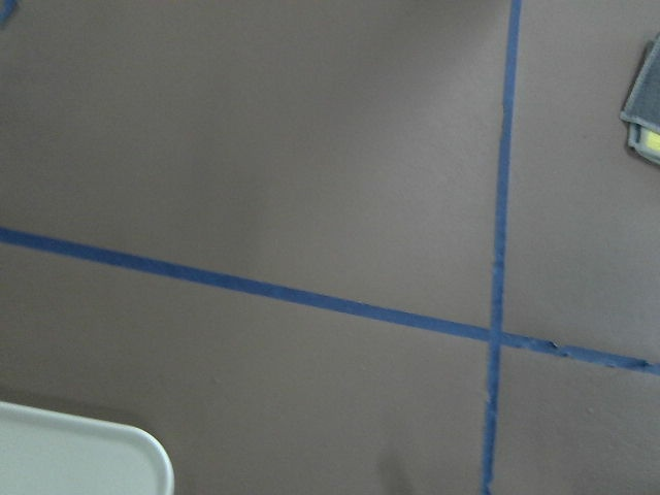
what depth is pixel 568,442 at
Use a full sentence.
In camera coordinates, pixel 568,442 has a depth of 35.8 cm.

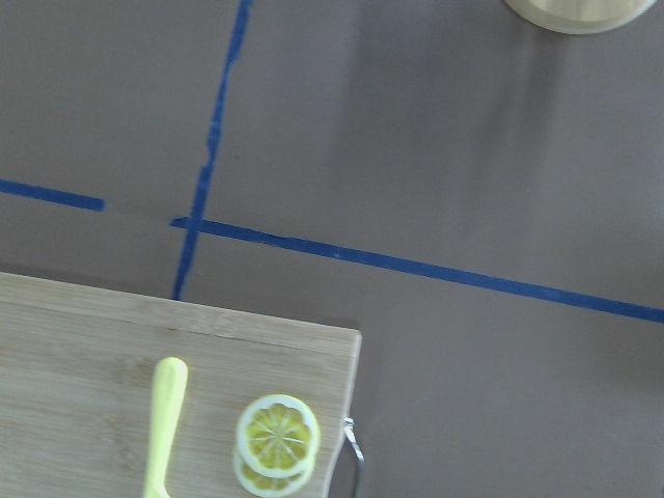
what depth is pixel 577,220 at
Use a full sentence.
In camera coordinates, pixel 577,220 has a depth of 36.8 cm.

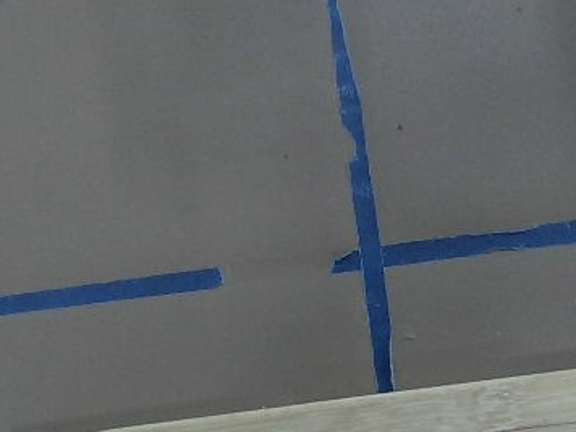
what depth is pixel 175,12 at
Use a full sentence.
In camera coordinates, pixel 175,12 has a depth of 37.1 cm.

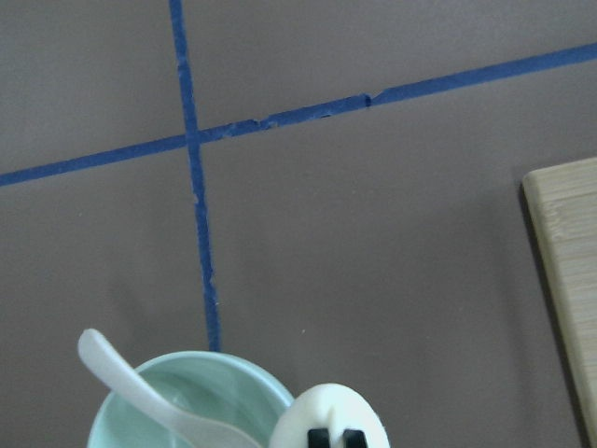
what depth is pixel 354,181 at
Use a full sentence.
In camera coordinates, pixel 354,181 has a depth of 28.6 cm.

